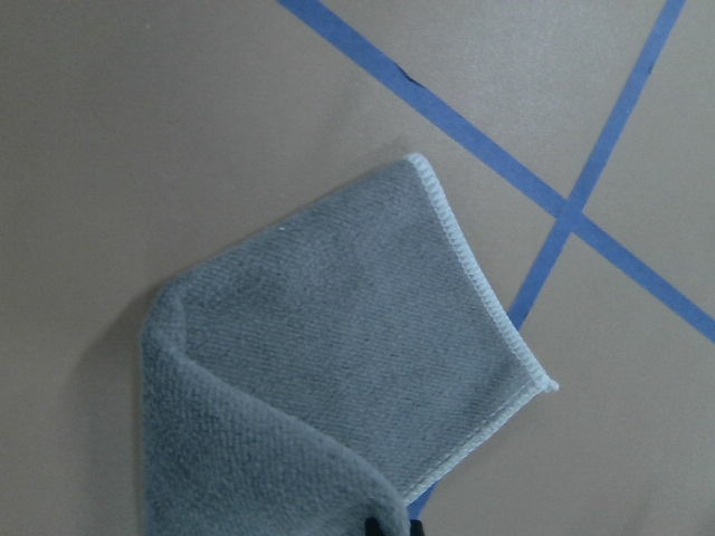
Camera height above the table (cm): 19.5
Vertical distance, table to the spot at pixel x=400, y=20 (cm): 0.0
